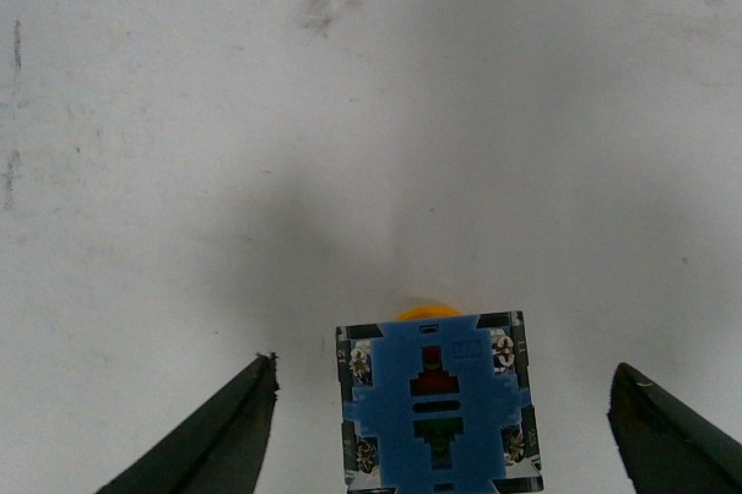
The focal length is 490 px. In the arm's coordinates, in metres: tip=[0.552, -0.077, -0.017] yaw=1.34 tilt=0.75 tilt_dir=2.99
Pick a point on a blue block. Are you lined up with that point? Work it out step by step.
Blue block: at (438, 421)
Where the gripper would land, going straight down: (436, 358)
Error right in the image: about 0.000 m
Error up in the image: about -0.011 m
Image right, in the arm's axes = (cos(yaw), sin(yaw)) = (cos(1.34), sin(1.34)) = (0.229, 0.973)
Image up, in the arm's axes = (-sin(yaw), cos(yaw)) = (-0.973, 0.229)
Move = error right * image right + error up * image up = 0.000 * (0.229, 0.973) + (-0.011) * (-0.973, 0.229) = (0.011, -0.003) m
Target = tip + move = (0.552, -0.077) + (0.011, -0.003) = (0.563, -0.080) m
Distance to move = sqrt(0.011^2 + (-0.003)^2) = 0.011 m
Lined up (within 0.02 m)? 0.011 < 0.02, so yes
